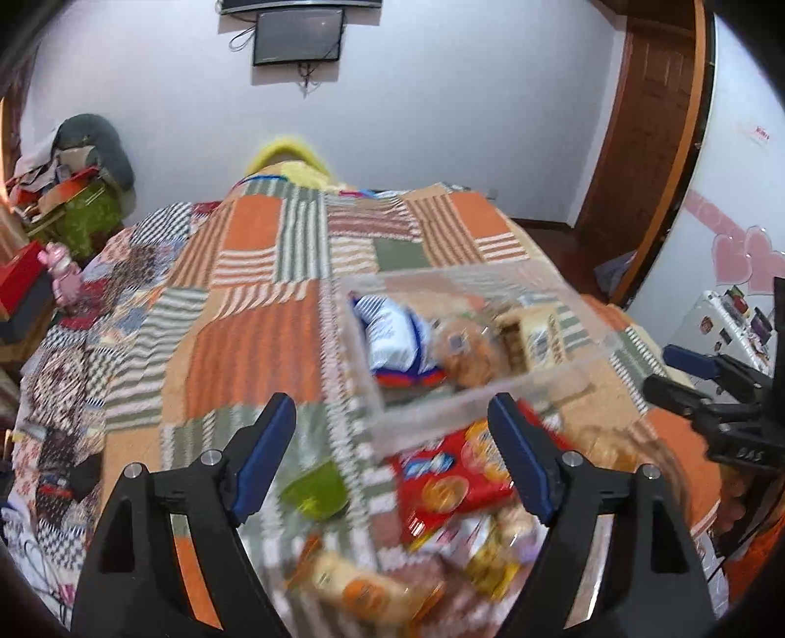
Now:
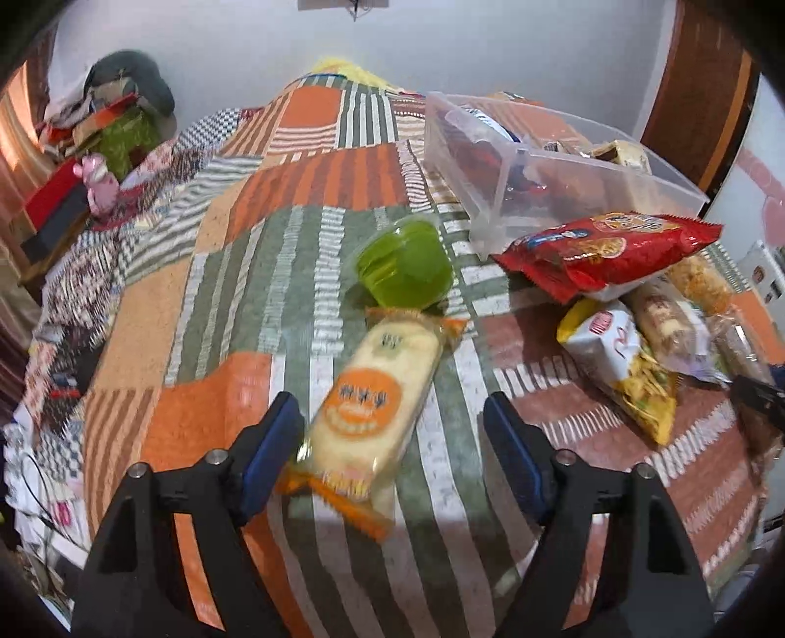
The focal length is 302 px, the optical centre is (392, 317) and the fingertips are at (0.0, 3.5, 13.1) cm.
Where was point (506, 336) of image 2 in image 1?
[390, 527]
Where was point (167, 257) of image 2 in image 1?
[138, 420]
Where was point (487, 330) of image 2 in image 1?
[377, 524]
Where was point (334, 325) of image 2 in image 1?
[276, 517]
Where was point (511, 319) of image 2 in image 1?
[394, 515]
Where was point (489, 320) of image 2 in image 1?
[379, 516]
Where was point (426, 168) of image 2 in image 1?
[343, 344]
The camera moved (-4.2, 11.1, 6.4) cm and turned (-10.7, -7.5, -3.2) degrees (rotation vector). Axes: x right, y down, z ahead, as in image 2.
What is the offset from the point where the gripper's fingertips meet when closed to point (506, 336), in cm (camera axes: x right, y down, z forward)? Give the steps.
Match in image 1: (390, 527)
Lens distortion: too large to triangulate
Depth ~ 14.6 cm
Right of the camera ~ 5.8 cm
Down from the camera ~ 1.0 cm
From the fingertips = (right, down, depth) - fingertips = (5.8, 1.0, 14.6) - (0.0, 3.5, 13.1) = (5.8, -2.5, 1.5) cm
Is that point where the fingertips would close? no
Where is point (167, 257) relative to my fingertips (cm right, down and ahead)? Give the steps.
Match in image 1: (138, 420)
Lens distortion: too large to triangulate
Depth ~ 22.9 cm
Right of the camera ~ -22.0 cm
Down from the camera ~ -5.8 cm
From the fingertips = (right, down, depth) - fingertips = (-22.0, -5.8, 22.9) - (0.0, 3.5, 13.1) = (-22.0, -9.3, 9.8) cm
Is that point where the fingertips would close? no
